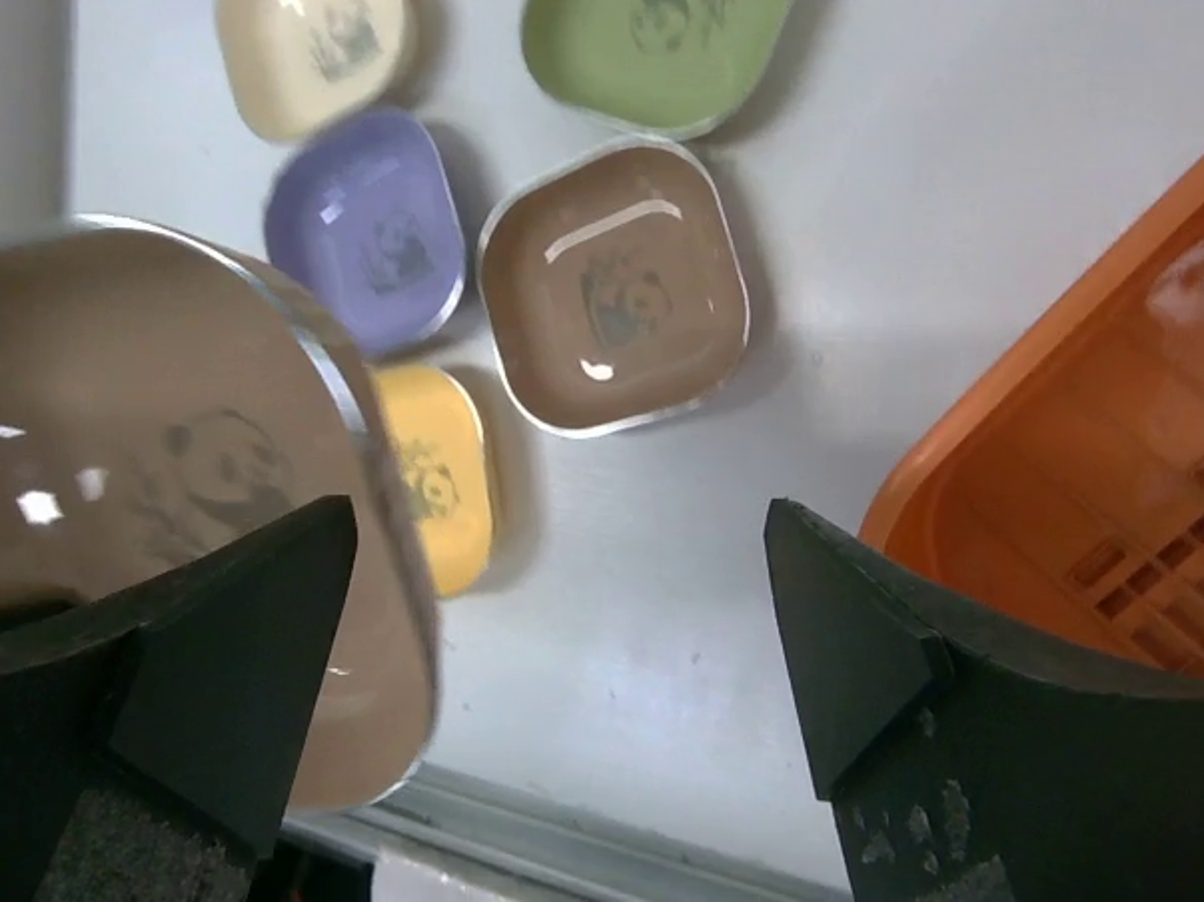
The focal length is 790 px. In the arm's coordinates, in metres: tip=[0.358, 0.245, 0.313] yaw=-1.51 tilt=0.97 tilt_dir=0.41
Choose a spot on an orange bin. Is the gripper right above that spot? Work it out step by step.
Orange bin: pixel (1051, 501)
Where the gripper would land: (821, 462)
Offset right in the image ≈ 0.102 m
Offset up in the image ≈ -0.014 m
Image right, in the arm's axes = (cos(yaw), sin(yaw)) = (cos(-1.51), sin(-1.51)) = (0.061, -0.998)
Image up, in the arm's axes = (-sin(yaw), cos(yaw)) = (0.998, 0.061)
Move = offset right * image right + offset up * image up = 0.102 * (0.061, -0.998) + (-0.014) * (0.998, 0.061) = (-0.008, -0.103) m
New position = tip + move = (0.358, 0.245) + (-0.008, -0.103) = (0.350, 0.142) m
Length of the move = sqrt((-0.008)^2 + (-0.103)^2) = 0.103 m
Lined up (within 0.02 m)? 0.103 >= 0.02, so no
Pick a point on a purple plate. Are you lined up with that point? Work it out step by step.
Purple plate: pixel (362, 228)
Where the gripper would land: (821, 462)
Offset right in the image ≈ -0.291 m
Offset up in the image ≈ 0.147 m
Image right, in the arm's axes = (cos(yaw), sin(yaw)) = (cos(-1.51), sin(-1.51)) = (0.061, -0.998)
Image up, in the arm's axes = (-sin(yaw), cos(yaw)) = (0.998, 0.061)
Move = offset right * image right + offset up * image up = -0.291 * (0.061, -0.998) + 0.147 * (0.998, 0.061) = (0.129, 0.299) m
New position = tip + move = (0.358, 0.245) + (0.129, 0.299) = (0.487, 0.544) m
Length of the move = sqrt(0.129^2 + 0.299^2) = 0.326 m
Lined up (within 0.02 m)? 0.326 >= 0.02, so no
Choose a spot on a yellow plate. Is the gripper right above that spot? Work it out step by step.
Yellow plate: pixel (434, 422)
Where the gripper would land: (821, 462)
Offset right in the image ≈ -0.236 m
Offset up in the image ≈ 0.020 m
Image right, in the arm's axes = (cos(yaw), sin(yaw)) = (cos(-1.51), sin(-1.51)) = (0.061, -0.998)
Image up, in the arm's axes = (-sin(yaw), cos(yaw)) = (0.998, 0.061)
Move = offset right * image right + offset up * image up = -0.236 * (0.061, -0.998) + 0.020 * (0.998, 0.061) = (0.006, 0.237) m
New position = tip + move = (0.358, 0.245) + (0.006, 0.237) = (0.364, 0.482) m
Length of the move = sqrt(0.006^2 + 0.237^2) = 0.237 m
Lined up (within 0.02 m)? 0.237 >= 0.02, so no
